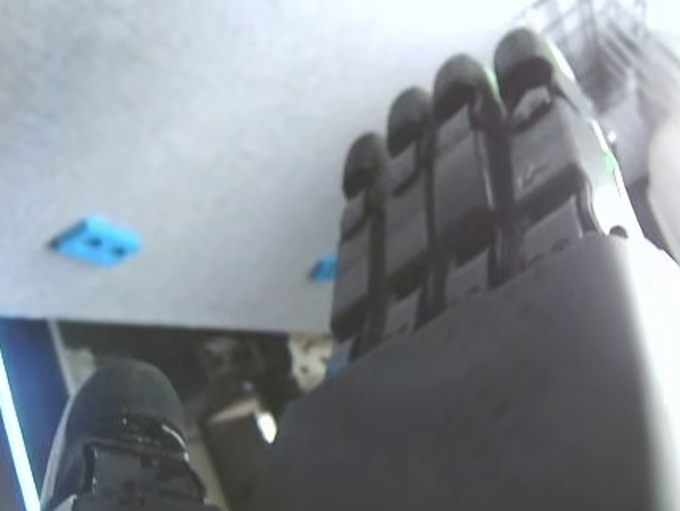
For the spot at [134, 34] and the spot at [177, 230], which is farther from the camera?
[A] the spot at [177, 230]
[B] the spot at [134, 34]
Answer: A
What's the distance to the spot at [48, 372] from the camera position?
[A] 23in
[B] 36in
[C] 54in
Answer: A
Depth to the spot at [5, 459], please.
[A] 95in
[B] 43in
[C] 20in
Answer: C
Of the spot at [302, 139] and the spot at [29, 460], which is a longer way from the camera?
[A] the spot at [29, 460]
[B] the spot at [302, 139]
Answer: A
dist the spot at [302, 139] to the spot at [48, 372]?
[A] 5in
[B] 17in
[C] 2in
[D] 9in
Answer: B
